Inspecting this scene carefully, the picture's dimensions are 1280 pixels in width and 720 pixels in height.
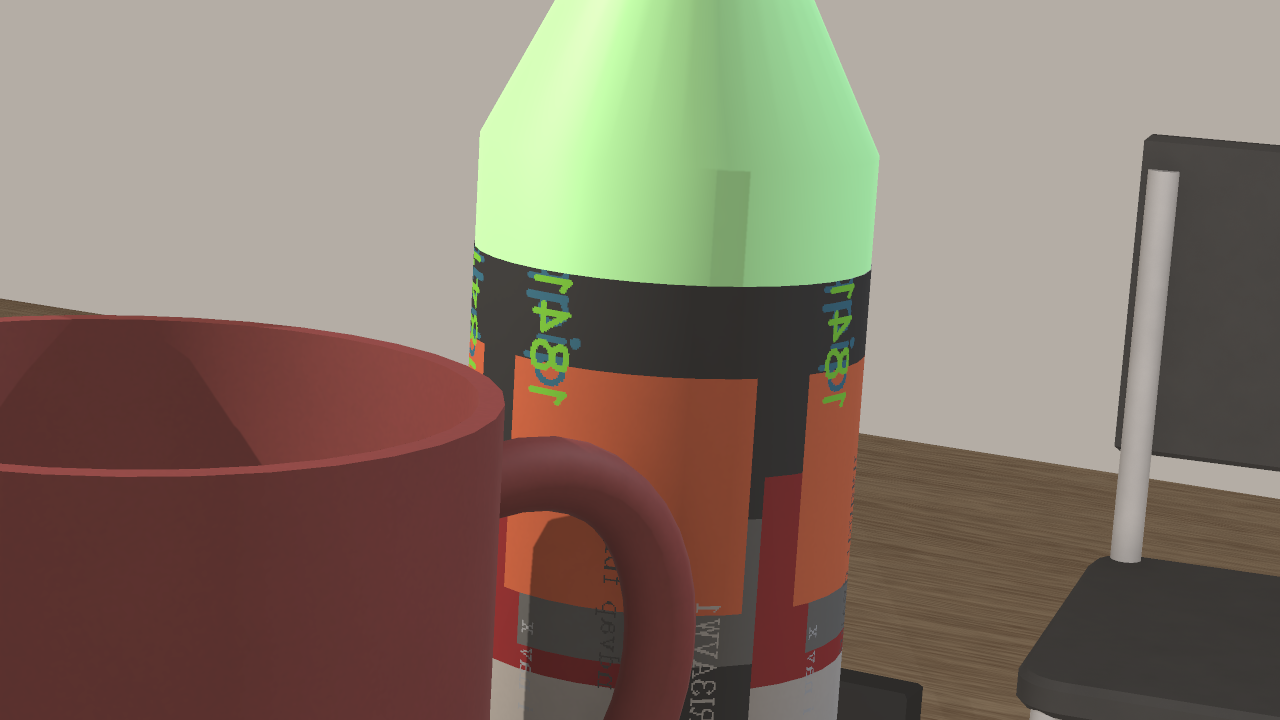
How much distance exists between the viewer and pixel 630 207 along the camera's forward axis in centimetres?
33.5

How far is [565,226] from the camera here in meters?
0.339

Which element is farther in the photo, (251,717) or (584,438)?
(584,438)

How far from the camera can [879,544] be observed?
402.6 cm

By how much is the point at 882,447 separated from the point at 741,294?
4416mm

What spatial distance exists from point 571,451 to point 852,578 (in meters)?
3.527

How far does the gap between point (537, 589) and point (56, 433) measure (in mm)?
70

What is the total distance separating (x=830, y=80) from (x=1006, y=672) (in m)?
3.126

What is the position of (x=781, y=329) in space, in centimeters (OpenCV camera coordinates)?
(2.0, -0.4, 34.1)

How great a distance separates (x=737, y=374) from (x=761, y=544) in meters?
0.025

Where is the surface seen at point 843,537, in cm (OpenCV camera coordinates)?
(3.0, 2.6, 36.2)

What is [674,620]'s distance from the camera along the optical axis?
13.18 inches

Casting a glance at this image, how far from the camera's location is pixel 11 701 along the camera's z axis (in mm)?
254

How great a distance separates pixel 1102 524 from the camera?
424.1 cm

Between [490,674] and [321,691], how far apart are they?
0.038 meters

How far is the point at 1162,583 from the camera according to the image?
219.0 cm

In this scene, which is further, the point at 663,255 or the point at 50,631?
the point at 663,255

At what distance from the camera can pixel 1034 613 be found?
12.103 ft

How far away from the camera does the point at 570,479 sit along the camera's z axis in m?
0.322

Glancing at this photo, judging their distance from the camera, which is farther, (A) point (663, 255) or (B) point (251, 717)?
(A) point (663, 255)

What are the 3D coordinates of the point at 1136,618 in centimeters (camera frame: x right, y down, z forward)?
(42.0, 21.9, 207.8)
